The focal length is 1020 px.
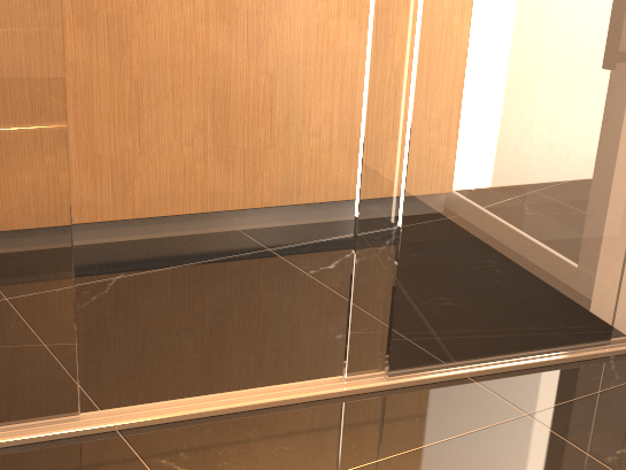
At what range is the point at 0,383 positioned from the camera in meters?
2.42

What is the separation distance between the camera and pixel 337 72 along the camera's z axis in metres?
3.83

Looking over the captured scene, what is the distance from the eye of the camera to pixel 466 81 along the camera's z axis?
260 cm

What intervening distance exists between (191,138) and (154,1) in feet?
1.65

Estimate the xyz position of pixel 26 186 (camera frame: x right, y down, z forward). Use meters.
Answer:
(-0.65, -0.11, 2.28)

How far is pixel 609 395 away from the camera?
2.87m

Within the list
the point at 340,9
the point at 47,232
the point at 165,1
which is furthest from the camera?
the point at 340,9

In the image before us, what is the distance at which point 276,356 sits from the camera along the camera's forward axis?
2.97m

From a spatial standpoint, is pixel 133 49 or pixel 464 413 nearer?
pixel 464 413

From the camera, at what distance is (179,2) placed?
351 centimetres

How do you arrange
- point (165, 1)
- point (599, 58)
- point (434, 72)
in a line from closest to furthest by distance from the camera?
point (434, 72) → point (599, 58) → point (165, 1)

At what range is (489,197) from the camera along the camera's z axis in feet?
9.02

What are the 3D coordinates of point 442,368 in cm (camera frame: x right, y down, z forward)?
(36, 38, 289)

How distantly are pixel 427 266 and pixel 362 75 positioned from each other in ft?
4.32

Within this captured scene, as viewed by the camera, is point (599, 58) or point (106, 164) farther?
point (106, 164)

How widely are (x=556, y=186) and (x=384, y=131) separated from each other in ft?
1.79

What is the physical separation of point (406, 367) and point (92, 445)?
897 mm

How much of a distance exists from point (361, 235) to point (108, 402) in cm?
80

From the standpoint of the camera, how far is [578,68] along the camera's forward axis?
2.71 meters

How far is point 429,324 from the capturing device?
282 cm

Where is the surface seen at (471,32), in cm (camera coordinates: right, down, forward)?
(38, -49, 256)

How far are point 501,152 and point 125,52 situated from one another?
4.70 ft
